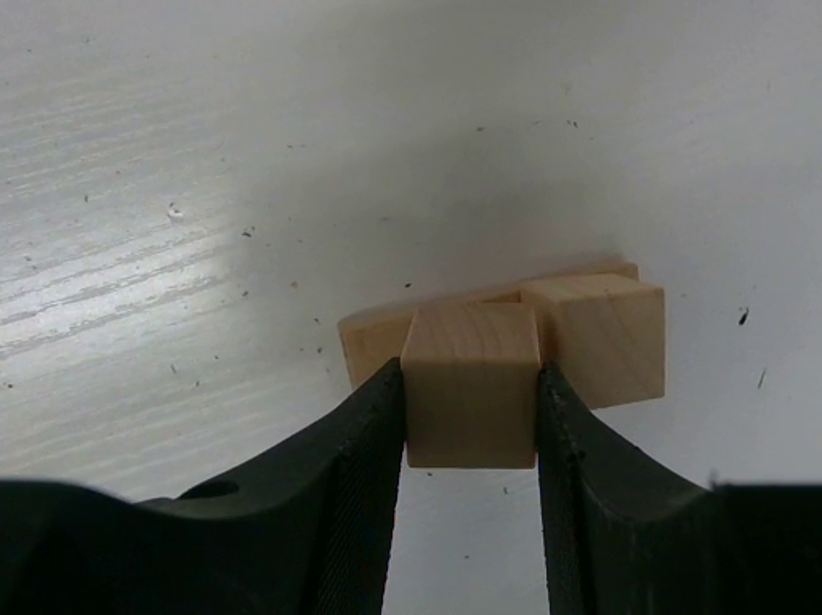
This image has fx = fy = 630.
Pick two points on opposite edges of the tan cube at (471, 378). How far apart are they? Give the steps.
Actual size ≈ 3.9 cm
Edges: (471, 305), (471, 466)
Size in pixels = 466 − 305 = 161 px
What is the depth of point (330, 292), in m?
0.178
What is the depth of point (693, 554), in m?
0.041
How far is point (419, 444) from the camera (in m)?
0.139
